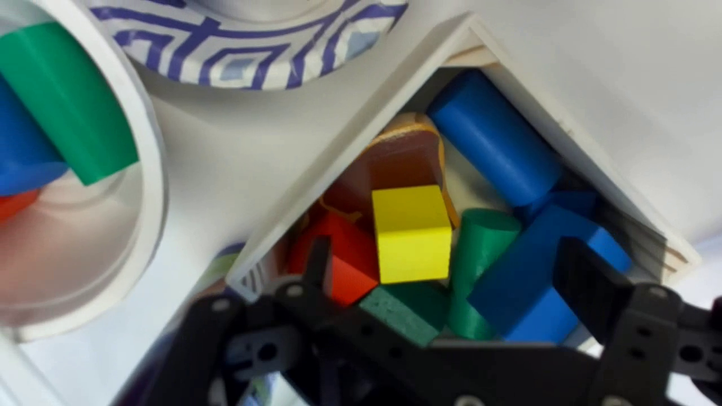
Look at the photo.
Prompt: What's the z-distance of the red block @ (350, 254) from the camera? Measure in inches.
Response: 7.1

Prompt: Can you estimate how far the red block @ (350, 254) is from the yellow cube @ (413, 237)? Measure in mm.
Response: 31

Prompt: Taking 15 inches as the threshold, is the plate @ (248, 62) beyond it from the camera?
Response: no

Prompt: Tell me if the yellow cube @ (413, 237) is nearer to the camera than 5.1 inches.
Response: no

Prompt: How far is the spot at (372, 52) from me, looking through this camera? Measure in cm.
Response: 19.3

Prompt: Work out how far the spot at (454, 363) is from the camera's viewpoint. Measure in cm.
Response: 9.0

